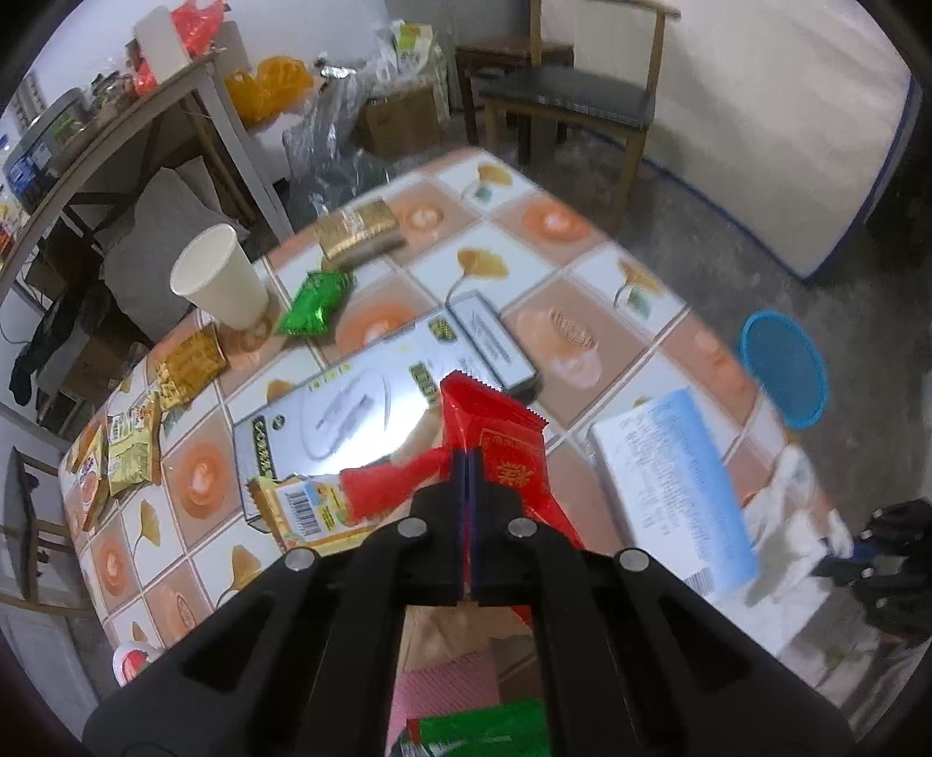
To drag a cursor across this photo from the red snack wrapper @ (490, 425) to the white paper cup, which way would you move the mouse, right or left?
left

Printed on a clear overhead transparency and flipped over, which side of the red snack wrapper @ (490, 425) would the green wrapper @ (315, 303) show up on, left or right?
right

If y coordinates were measured upward from the bottom edge of the photo, which of the red snack wrapper @ (490, 425) or the white paper cup would have the smaller y?
the red snack wrapper

Which direction should the red snack wrapper @ (490, 425) be pushed, toward the camera or away from the camera, so it ends up the same distance from the lens as the white paper cup?
away from the camera

